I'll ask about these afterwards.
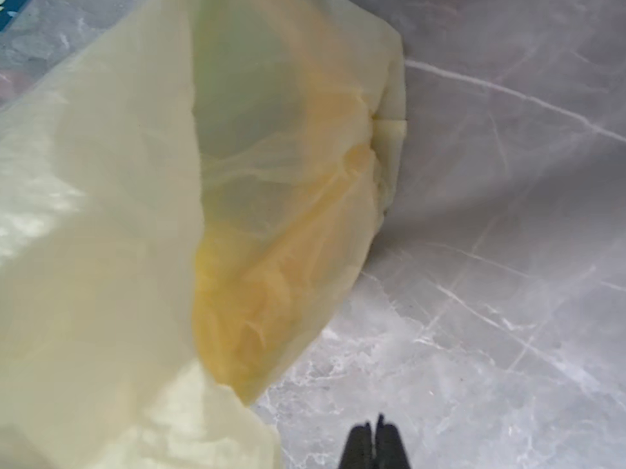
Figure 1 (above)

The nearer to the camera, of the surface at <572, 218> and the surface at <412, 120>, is the surface at <572, 218>.
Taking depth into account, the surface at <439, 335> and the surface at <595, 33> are 5.8 inches apart.
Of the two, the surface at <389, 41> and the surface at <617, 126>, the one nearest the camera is the surface at <617, 126>.
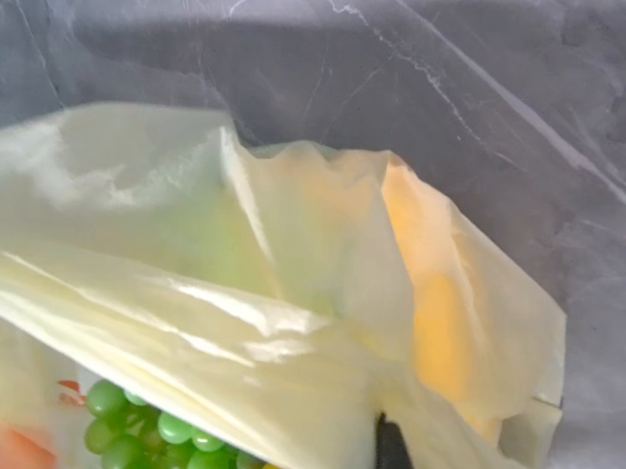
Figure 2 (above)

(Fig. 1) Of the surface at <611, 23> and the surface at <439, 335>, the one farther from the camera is the surface at <439, 335>.
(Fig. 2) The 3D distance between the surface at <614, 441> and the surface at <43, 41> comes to 17.5 inches.
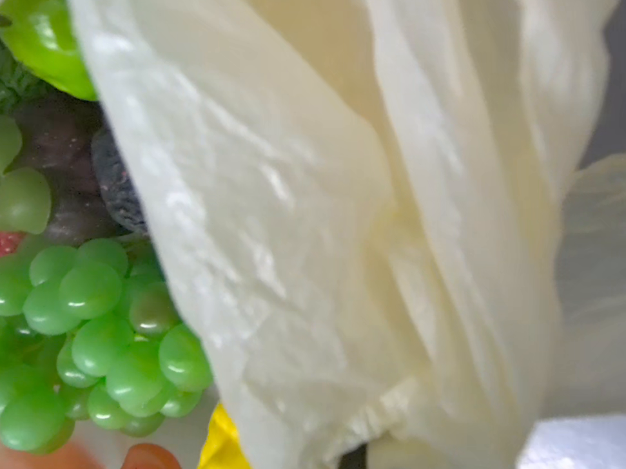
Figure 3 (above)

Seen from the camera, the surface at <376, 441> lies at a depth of 3.4 inches.
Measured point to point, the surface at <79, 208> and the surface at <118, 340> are 2.1 inches apart.
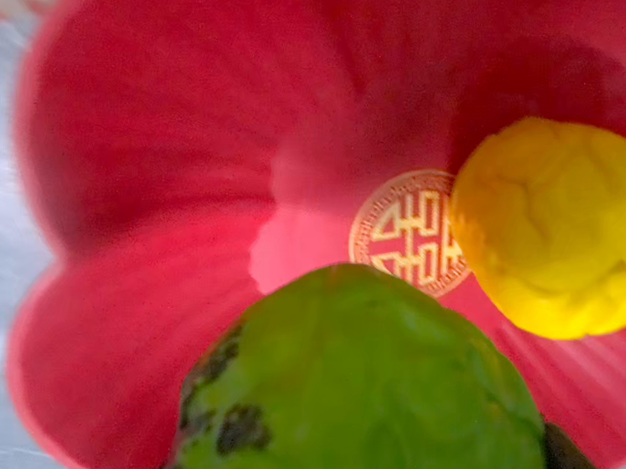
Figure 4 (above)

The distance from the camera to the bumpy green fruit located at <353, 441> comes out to 2.3 inches.
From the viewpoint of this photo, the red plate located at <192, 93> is 4.9 inches away.
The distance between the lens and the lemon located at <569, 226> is 4.4 inches.
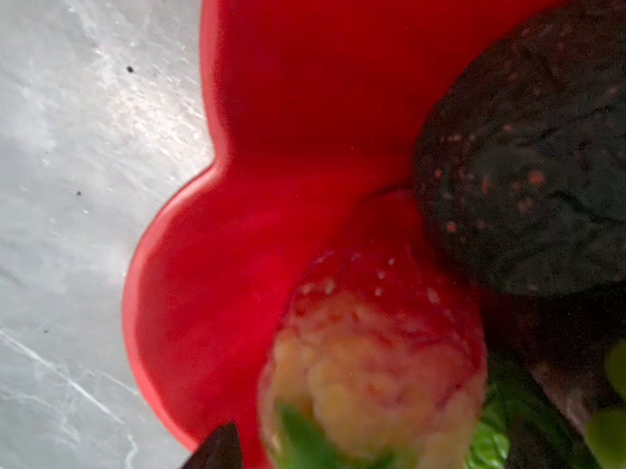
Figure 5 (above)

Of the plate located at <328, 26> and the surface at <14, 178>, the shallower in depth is the plate located at <328, 26>.
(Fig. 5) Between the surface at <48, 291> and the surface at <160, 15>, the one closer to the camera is the surface at <160, 15>.
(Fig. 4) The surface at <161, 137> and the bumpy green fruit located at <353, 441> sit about 3.8 inches from each other.
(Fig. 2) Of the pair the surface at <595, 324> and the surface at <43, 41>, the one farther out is the surface at <43, 41>.
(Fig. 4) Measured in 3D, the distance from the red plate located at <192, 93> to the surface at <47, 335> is 2.8 inches.
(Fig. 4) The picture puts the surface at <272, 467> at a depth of 2.3 inches.
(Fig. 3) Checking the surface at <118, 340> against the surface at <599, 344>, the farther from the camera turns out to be the surface at <118, 340>.
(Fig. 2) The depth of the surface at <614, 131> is 6.1 inches.
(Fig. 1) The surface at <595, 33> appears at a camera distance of 6.5 inches.
